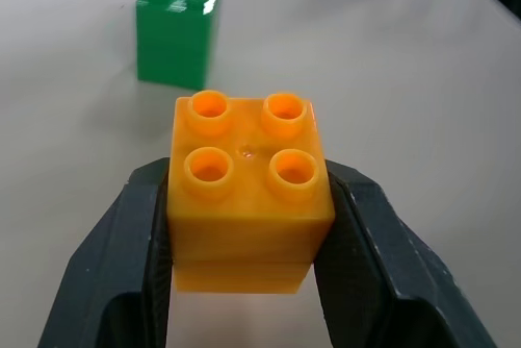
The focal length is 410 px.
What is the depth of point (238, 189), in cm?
8.0
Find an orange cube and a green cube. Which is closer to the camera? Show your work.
Orange cube: pixel (250, 210), depth: about 7.7 cm
Green cube: pixel (179, 5), depth: about 17.0 cm
Comparison: 7.7 < 17.0
Closer to the camera: orange cube
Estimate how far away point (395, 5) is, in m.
0.264
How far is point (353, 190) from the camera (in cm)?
7.6
